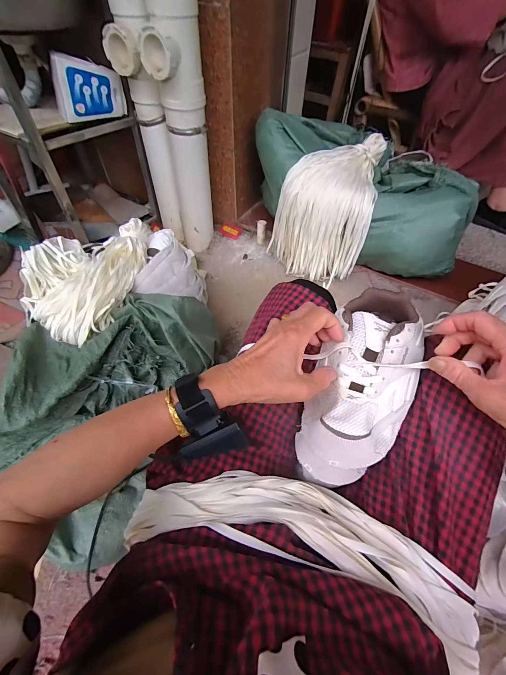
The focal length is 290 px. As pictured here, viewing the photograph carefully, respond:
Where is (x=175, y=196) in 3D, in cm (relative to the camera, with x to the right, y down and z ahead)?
(-26.5, -48.4, 100.7)

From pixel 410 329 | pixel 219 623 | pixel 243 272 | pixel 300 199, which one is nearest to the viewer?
pixel 219 623

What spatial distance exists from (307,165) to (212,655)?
92.8 centimetres

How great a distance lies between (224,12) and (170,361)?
2.672 feet

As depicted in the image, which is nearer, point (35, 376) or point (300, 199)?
point (35, 376)

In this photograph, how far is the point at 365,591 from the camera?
243 mm

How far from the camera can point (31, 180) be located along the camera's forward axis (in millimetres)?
1199

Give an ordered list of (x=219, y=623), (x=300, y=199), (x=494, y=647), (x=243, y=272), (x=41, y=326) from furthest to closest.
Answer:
1. (x=243, y=272)
2. (x=300, y=199)
3. (x=41, y=326)
4. (x=494, y=647)
5. (x=219, y=623)

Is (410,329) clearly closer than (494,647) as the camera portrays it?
Yes

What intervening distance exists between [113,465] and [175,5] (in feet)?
2.936

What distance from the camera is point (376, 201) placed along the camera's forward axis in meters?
0.777

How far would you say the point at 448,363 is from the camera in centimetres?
28.8

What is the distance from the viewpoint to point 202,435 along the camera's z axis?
0.992ft

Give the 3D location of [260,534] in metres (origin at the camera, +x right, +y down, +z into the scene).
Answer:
(0.007, 0.182, 0.270)

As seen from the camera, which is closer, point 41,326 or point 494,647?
point 494,647

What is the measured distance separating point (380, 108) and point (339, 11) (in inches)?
12.65

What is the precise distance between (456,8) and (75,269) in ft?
3.945

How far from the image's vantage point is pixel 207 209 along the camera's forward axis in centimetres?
102.4

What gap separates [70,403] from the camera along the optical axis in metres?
0.609

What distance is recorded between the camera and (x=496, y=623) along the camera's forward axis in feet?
1.695

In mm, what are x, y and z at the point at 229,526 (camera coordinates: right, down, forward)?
(-23, 181, 281)

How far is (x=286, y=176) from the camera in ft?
2.745

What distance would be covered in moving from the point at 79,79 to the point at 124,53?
0.152m
